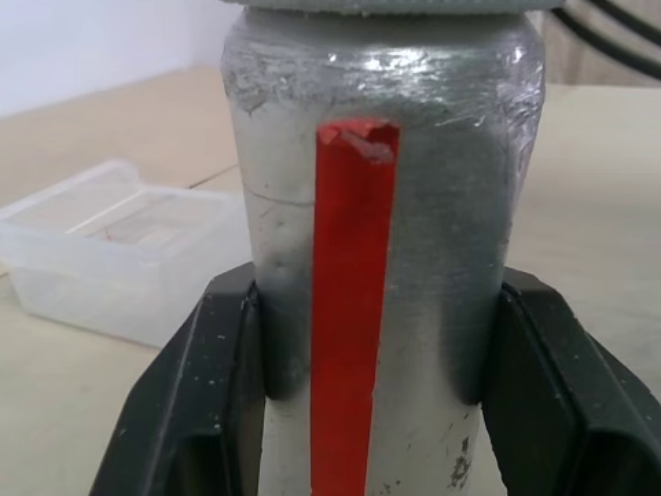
Question: What's the range from the camera to the jar at [377, 272]? In m, please.
Answer: 0.066

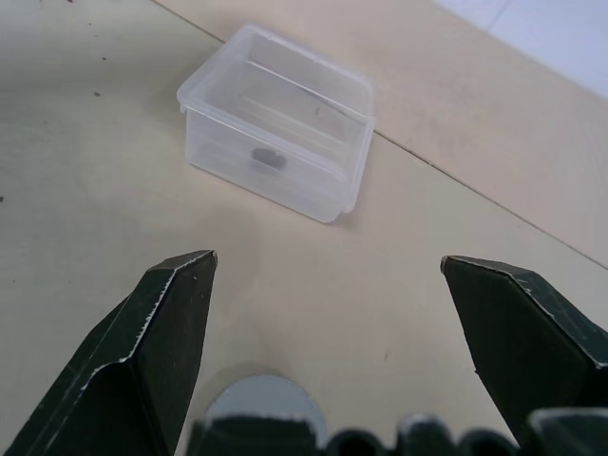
Question: What's the range from the camera to pixel [258, 43]? In m, please.
Answer: 0.266

